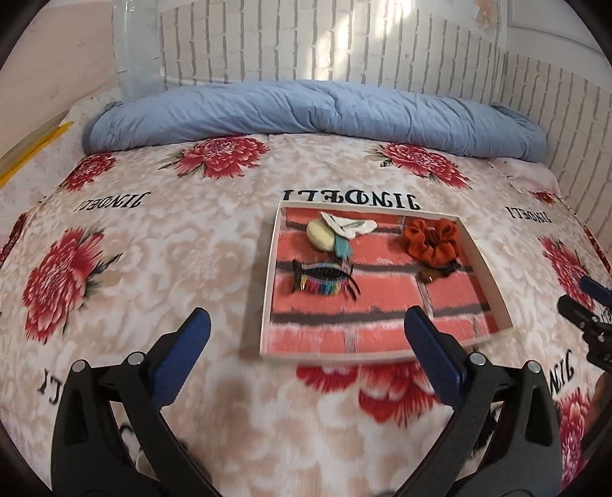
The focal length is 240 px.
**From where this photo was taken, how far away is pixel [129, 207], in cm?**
That's 40.0 cm.

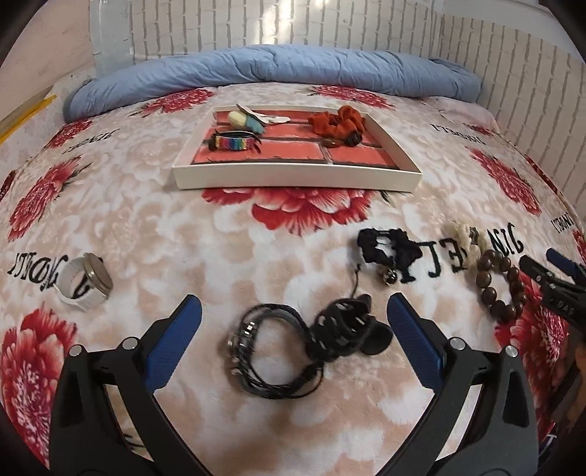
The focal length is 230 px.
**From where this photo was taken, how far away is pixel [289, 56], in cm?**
That's 66.1 cm.

